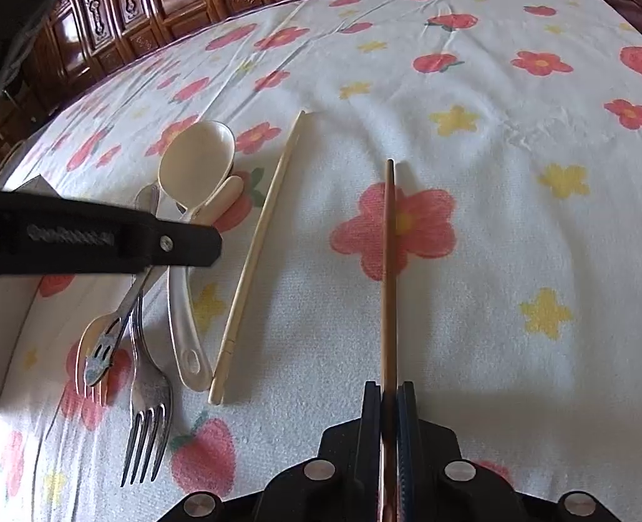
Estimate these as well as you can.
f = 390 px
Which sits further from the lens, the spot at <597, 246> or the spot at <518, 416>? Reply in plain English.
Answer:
Seen from the camera, of the spot at <518, 416> and the spot at <597, 246> the further one is the spot at <597, 246>.
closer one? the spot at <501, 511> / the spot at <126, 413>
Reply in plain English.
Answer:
Comparing the spot at <501, 511> with the spot at <126, 413>, the nearer to the camera is the spot at <501, 511>.
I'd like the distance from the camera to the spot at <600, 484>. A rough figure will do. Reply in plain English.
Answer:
The range from the camera to the spot at <600, 484> is 3 in.
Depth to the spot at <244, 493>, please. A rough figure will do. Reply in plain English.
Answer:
The spot at <244, 493> is at a depth of 5 in.
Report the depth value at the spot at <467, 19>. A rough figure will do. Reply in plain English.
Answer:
From the look of it, the spot at <467, 19> is 12 in from the camera.
